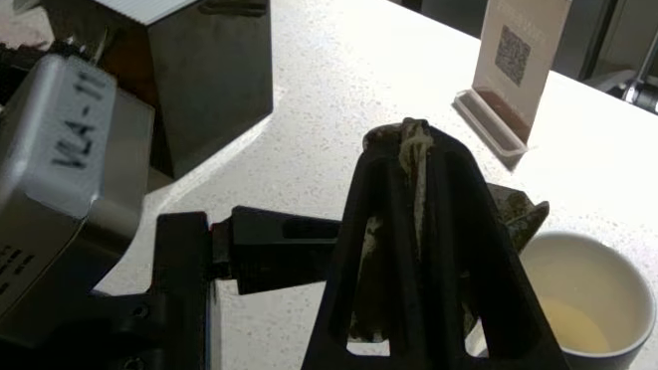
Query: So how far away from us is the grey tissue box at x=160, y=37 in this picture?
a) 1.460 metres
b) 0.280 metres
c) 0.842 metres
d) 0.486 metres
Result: d)
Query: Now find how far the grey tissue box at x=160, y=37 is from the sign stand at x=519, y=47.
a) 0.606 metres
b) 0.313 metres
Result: b)
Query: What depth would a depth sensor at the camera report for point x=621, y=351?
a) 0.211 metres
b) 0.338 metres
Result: b)
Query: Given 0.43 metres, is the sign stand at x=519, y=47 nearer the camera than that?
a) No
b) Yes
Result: a)
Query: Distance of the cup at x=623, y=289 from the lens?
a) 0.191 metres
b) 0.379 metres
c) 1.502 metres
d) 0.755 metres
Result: b)
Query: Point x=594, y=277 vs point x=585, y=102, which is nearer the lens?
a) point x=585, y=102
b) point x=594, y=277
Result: b)
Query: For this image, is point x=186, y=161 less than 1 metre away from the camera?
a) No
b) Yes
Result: b)
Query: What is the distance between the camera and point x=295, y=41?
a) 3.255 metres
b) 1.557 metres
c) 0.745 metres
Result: c)
